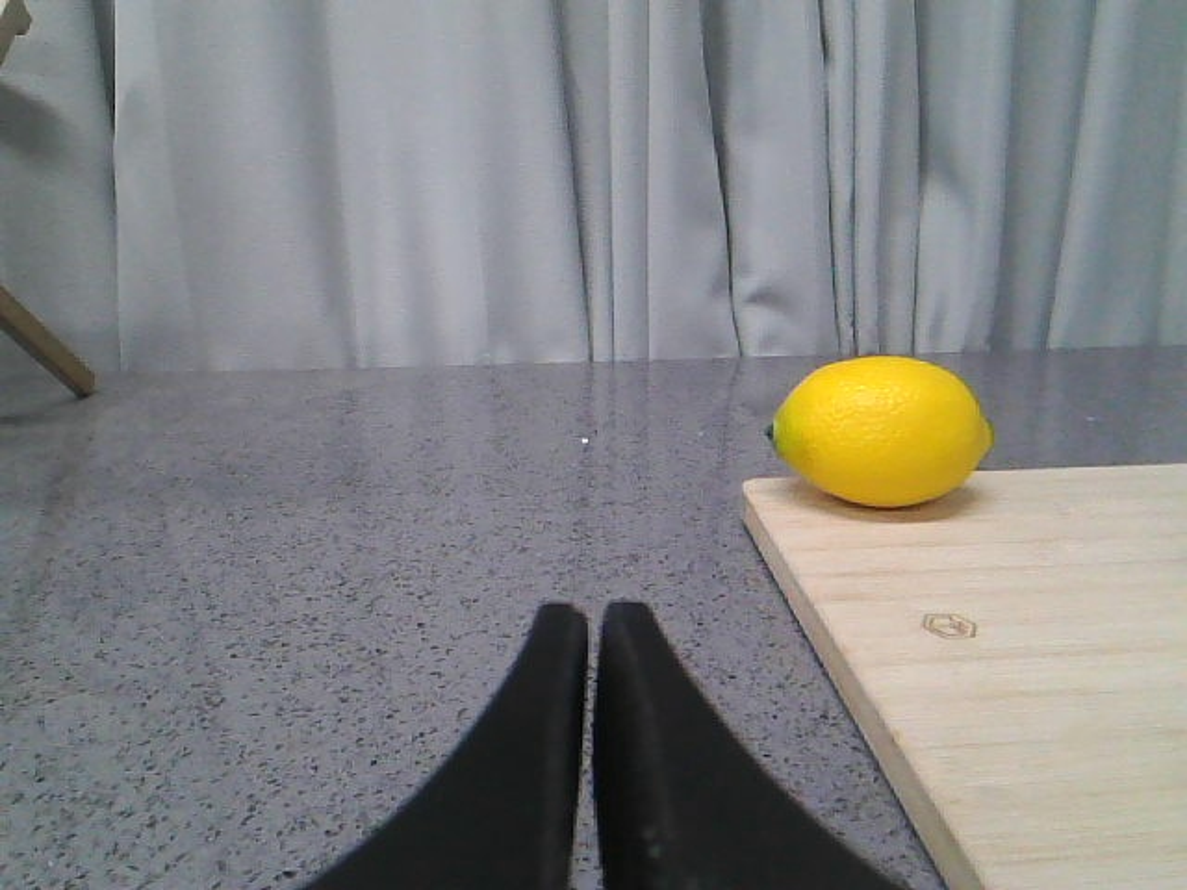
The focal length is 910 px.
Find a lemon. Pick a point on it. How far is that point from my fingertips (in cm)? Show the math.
Where the fingertips would meet: at (591, 667), depth ≈ 11.6 cm
Lemon: at (883, 429), depth ≈ 36.5 cm
Ahead = object depth − fingertip depth = 36.5 − 11.6 = 24.9 cm
Right of the fingertips ≈ 11.6 cm
Down from the fingertips ≈ -2.4 cm
Straight-line distance = √(ahead² + right² + down²) = √(24.9² + 11.6² + (-2.4)²) = 27.6 cm
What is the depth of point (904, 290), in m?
0.75
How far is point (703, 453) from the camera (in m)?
0.53
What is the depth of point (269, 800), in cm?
25.5
